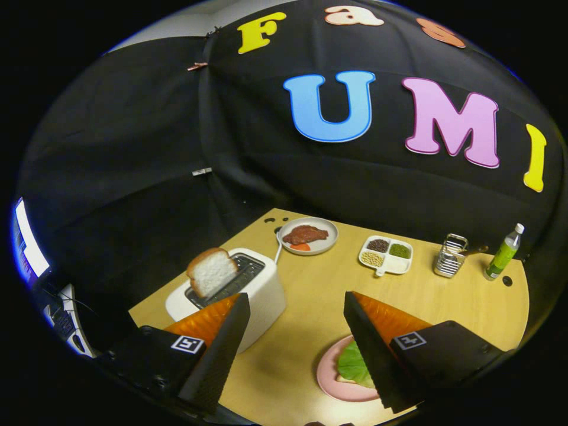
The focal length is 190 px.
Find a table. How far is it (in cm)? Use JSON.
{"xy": [447, 301], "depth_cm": 33.8}
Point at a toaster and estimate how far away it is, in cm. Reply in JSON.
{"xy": [264, 289], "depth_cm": 29.4}
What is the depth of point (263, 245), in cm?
65.3
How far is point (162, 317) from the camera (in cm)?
35.4
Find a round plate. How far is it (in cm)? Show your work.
Pixel: (329, 228)
Opposite edges: (277, 239), (338, 233)
Apparent size = sqrt((338 - 277)^2 + (239 - 233)^2) = 61 px
Actual size ≈ 21.1 cm
Distance = focal length * actual size / apparent size = 190 * 21.1 / 61 = 65.7 cm
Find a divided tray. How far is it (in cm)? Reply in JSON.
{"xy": [388, 266], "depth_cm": 48.2}
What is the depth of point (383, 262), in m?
0.500
